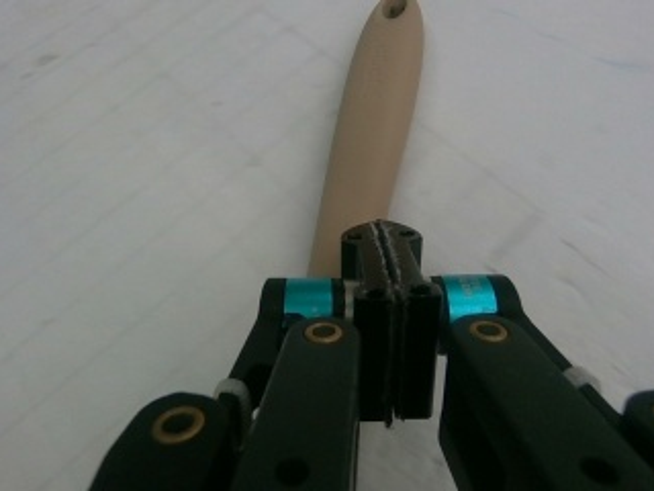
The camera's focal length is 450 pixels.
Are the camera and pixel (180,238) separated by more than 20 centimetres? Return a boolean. False
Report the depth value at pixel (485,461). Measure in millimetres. 60 millimetres or so.
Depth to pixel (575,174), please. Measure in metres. Looks like 0.133 metres.
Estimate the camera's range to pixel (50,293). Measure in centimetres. It's roughly 13.8 centimetres from the lens.
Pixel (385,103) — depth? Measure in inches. Its depth is about 5.4 inches.
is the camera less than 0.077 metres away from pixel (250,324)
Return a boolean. False
